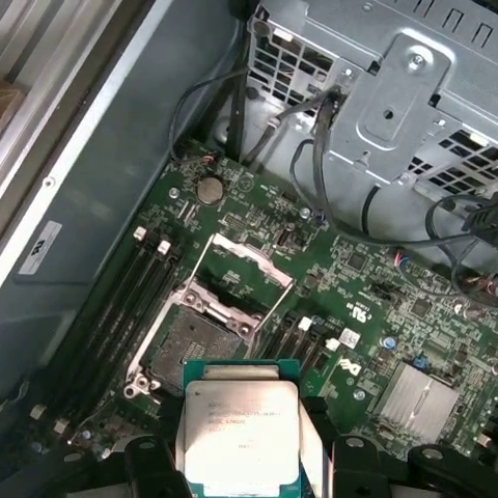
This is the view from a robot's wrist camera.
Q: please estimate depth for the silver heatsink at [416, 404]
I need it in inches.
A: Around 11.5 inches
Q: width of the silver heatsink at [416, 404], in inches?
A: Around 1.8 inches
